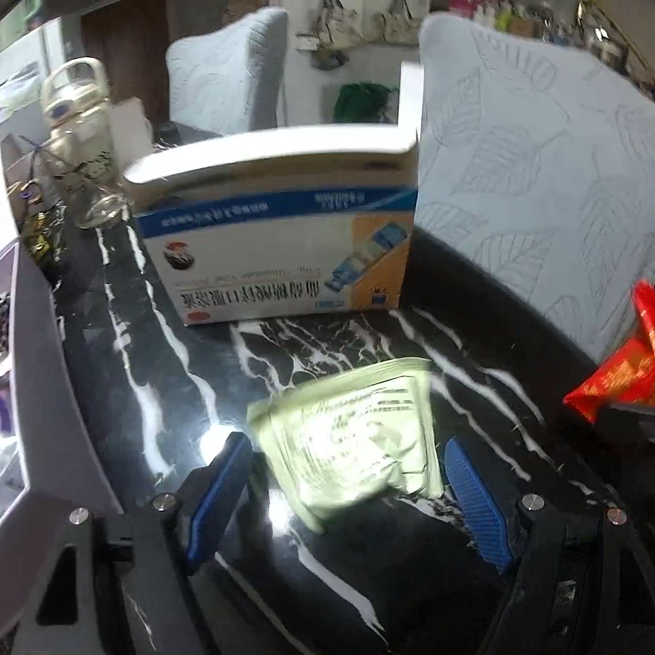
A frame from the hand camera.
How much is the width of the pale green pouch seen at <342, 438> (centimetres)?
Around 6.8 cm, I'd say.
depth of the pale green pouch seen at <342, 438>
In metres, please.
It's about 0.123 m away.
